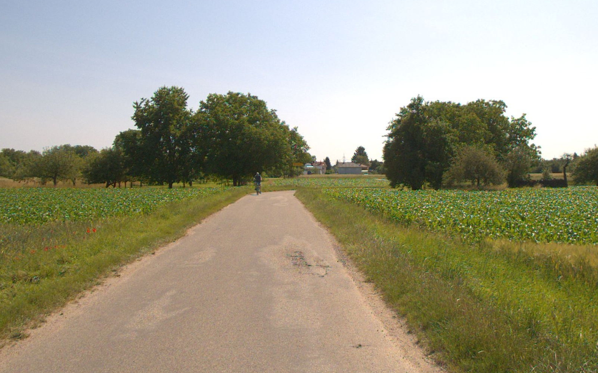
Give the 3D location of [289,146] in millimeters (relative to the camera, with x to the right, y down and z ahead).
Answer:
(-1166, -4833, 76194)

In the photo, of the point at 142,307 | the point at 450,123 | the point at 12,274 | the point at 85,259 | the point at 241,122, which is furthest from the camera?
the point at 241,122

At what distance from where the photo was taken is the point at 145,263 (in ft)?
34.3

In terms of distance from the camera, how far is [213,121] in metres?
76.2

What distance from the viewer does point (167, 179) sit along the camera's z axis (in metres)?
79.7

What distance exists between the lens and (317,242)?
42.7 feet

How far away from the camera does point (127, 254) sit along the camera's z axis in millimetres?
10956

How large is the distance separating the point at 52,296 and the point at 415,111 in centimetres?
6167

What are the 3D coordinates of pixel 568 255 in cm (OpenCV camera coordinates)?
(390, 95, 870)

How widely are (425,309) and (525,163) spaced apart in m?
75.9

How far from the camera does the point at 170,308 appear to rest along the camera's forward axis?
22.5 feet

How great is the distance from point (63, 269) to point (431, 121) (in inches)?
2420

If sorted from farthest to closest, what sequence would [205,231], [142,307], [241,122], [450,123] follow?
[241,122]
[450,123]
[205,231]
[142,307]

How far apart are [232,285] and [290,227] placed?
8512 millimetres

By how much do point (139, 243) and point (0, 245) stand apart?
271cm

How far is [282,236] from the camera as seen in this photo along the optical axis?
1413 centimetres

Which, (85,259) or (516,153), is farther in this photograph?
(516,153)

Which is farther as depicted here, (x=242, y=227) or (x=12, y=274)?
(x=242, y=227)

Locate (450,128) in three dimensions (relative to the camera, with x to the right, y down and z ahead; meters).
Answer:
(17.02, -6.14, 67.35)

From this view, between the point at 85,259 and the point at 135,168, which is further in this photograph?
the point at 135,168

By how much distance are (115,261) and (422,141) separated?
192ft

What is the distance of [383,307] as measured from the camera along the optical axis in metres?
6.76

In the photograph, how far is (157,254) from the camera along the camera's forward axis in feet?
38.4
